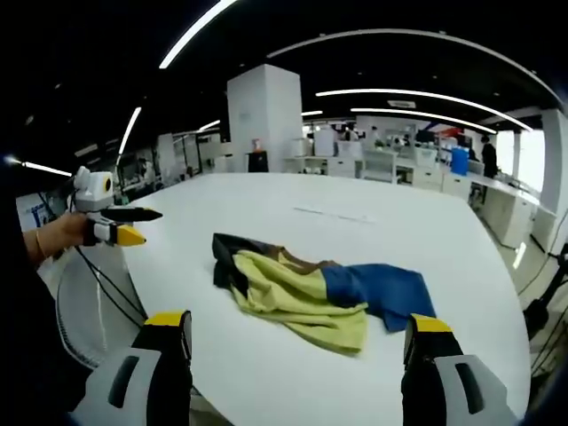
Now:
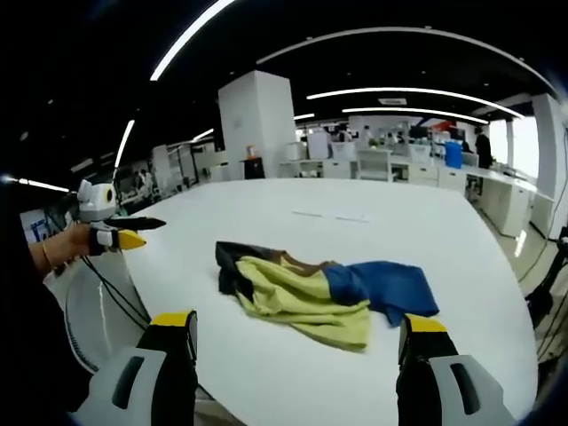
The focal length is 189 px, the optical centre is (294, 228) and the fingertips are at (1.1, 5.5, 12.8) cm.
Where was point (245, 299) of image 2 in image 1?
[239, 294]
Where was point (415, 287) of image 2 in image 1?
[414, 292]
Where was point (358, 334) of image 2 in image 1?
[353, 337]
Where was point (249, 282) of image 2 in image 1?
[245, 277]
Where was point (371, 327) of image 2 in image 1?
[367, 332]
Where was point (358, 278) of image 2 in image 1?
[357, 279]
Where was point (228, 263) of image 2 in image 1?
[225, 256]
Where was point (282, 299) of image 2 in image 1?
[277, 297]
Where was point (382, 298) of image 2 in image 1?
[380, 302]
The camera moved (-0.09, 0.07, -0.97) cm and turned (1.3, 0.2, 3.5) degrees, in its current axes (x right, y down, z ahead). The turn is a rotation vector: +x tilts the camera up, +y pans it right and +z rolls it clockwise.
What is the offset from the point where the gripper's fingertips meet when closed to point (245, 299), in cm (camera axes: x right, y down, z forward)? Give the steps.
Same point in image 1: (239, 294)
Lens distortion: small
Without the rotation = (239, 294) rotated by (-1.3, -0.2, -3.5) degrees = (242, 302)
Disparity in x = 242 − 245 = -3 px, too small to triangulate
Estimated depth ≈ 31.0 cm
Right of the camera ≈ -8.7 cm
Down from the camera ≈ 12.7 cm
Offset = (right, down, depth) − fingertips = (-8.7, 12.7, 31.0) − (1.1, 5.5, 12.8) = (-9.8, 7.2, 18.2) cm
Between the fingers? no
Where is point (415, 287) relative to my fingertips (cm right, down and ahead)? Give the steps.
Same point in image 1: (414, 292)
Lens distortion: too large to triangulate
Estimated depth ≈ 26.8 cm
Right of the camera ≈ 21.2 cm
Down from the camera ≈ 10.3 cm
Offset = (right, down, depth) − fingertips = (21.2, 10.3, 26.8) − (1.1, 5.5, 12.8) = (20.1, 4.8, 14.0) cm
Between the fingers? no
